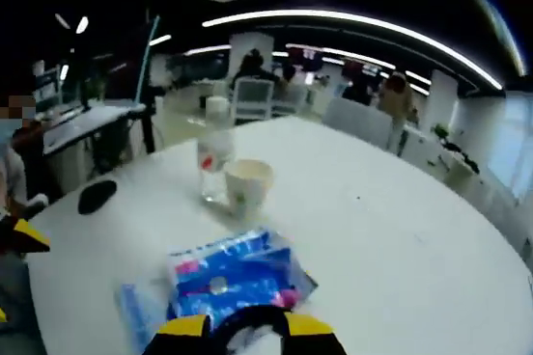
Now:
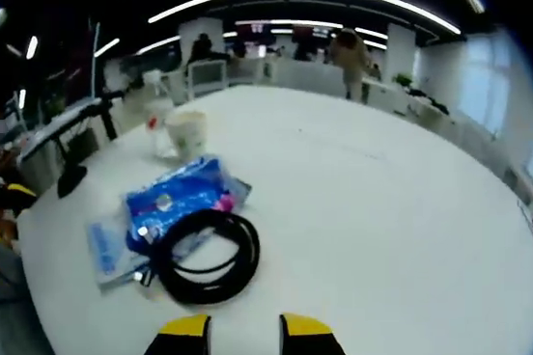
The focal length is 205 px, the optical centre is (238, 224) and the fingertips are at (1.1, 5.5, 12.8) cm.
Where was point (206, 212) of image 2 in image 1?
[265, 308]
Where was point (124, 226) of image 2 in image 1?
[164, 297]
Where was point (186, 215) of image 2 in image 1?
[243, 308]
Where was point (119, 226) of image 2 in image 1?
[158, 294]
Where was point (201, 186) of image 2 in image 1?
[263, 272]
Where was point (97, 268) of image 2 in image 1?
[131, 346]
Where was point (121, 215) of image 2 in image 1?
[161, 282]
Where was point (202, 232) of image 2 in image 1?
[259, 328]
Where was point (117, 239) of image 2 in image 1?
[155, 311]
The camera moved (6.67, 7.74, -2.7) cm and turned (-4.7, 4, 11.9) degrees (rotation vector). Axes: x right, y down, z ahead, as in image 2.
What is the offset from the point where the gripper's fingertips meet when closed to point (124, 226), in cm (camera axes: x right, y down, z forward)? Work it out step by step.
Match in image 1: (164, 297)
Lens distortion: too large to triangulate
Depth by eye ~ 23.7 cm
Right of the camera ~ -14.9 cm
Down from the camera ~ 0.3 cm
From the fingertips = (right, down, depth) - fingertips = (-14.9, 0.3, 23.7) - (1.1, 5.5, 12.8) = (-16.0, -5.2, 10.9) cm
Between the fingers? no
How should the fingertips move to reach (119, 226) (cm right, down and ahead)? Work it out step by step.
Match in image 1: (158, 294)
Lens distortion: too large to triangulate
Depth by eye ~ 23.5 cm
Right of the camera ~ -15.6 cm
Down from the camera ~ 0.3 cm
From the fingertips = (right, down, depth) - fingertips = (-15.6, 0.3, 23.5) - (1.1, 5.5, 12.8) = (-16.7, -5.2, 10.7) cm
Between the fingers? no
